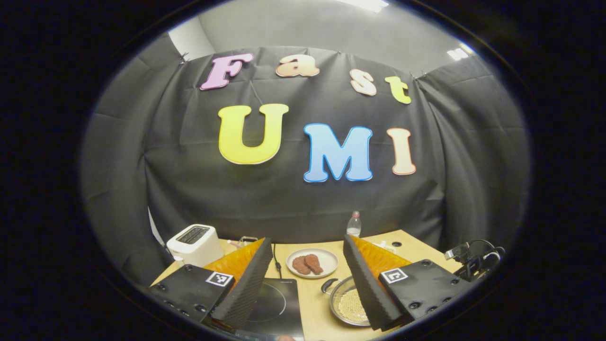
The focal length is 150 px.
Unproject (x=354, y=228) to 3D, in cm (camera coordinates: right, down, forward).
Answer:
(21.7, 25.8, 55.9)

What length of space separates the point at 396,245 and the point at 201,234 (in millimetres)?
819

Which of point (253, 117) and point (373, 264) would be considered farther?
point (253, 117)

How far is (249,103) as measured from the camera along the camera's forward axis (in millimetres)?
601

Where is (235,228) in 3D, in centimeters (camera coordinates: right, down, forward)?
(-32.7, 31.2, 64.4)

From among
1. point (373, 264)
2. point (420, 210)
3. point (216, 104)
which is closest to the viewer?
point (373, 264)

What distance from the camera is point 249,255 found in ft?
0.340

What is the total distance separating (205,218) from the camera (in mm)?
620

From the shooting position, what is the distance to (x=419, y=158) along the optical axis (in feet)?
2.265

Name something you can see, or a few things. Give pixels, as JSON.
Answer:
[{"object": "cooktop", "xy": [277, 308]}]

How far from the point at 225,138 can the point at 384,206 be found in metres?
0.846

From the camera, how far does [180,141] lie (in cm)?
56.5

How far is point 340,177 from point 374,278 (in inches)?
24.09

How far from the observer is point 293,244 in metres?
0.652

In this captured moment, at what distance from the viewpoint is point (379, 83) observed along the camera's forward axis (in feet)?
2.207

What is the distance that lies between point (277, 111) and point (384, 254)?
0.663 metres

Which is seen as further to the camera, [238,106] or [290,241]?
[290,241]

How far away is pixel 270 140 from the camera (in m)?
0.616
